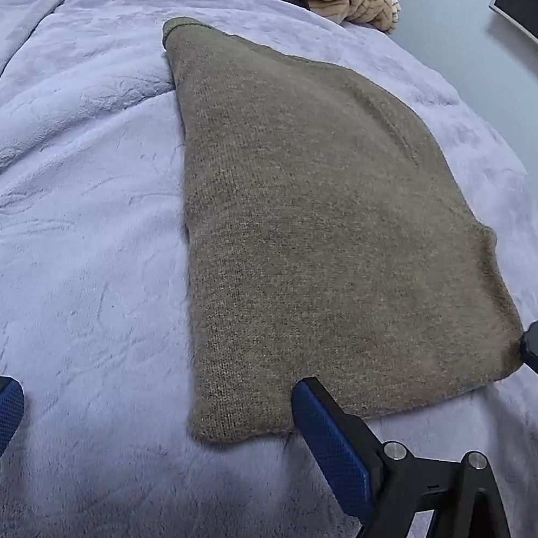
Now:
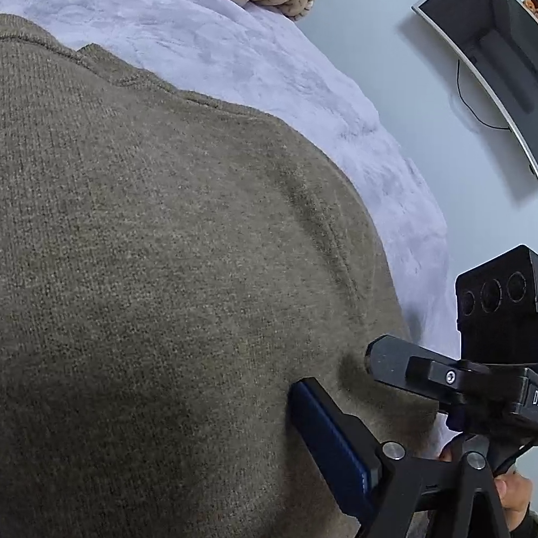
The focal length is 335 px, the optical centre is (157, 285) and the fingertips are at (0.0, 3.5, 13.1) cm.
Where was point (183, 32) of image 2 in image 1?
[288, 34]
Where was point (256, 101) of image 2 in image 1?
[336, 63]
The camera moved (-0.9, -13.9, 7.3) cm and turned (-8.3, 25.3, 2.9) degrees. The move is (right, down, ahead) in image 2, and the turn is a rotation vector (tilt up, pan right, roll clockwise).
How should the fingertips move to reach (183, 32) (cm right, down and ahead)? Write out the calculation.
In image 1: (288, 34)
Lens distortion: too large to triangulate
Estimated depth ≈ 19.4 cm
Right of the camera ≈ 1.9 cm
Down from the camera ≈ -18.6 cm
Offset = (right, down, depth) − fingertips = (1.9, -18.6, 19.4) − (0.0, 3.5, 13.1) = (1.9, -22.1, 6.3) cm
Would closing now pinch that exact spot? no
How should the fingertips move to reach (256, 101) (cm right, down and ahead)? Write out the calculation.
In image 1: (336, 63)
Lens distortion: too large to triangulate
Estimated depth ≈ 21.0 cm
Right of the camera ≈ 7.2 cm
Down from the camera ≈ -13.4 cm
Offset = (right, down, depth) − fingertips = (7.2, -13.4, 21.0) − (0.0, 3.5, 13.1) = (7.2, -16.9, 7.9) cm
Would closing now pinch that exact spot? no
